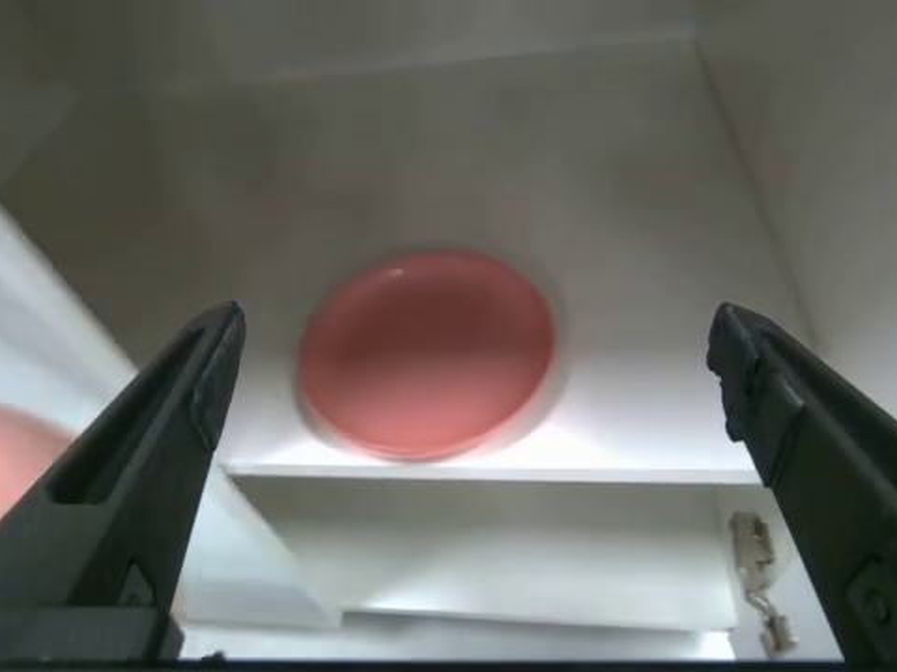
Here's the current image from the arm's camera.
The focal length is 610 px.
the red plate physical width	0.157 metres
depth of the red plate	0.391 metres
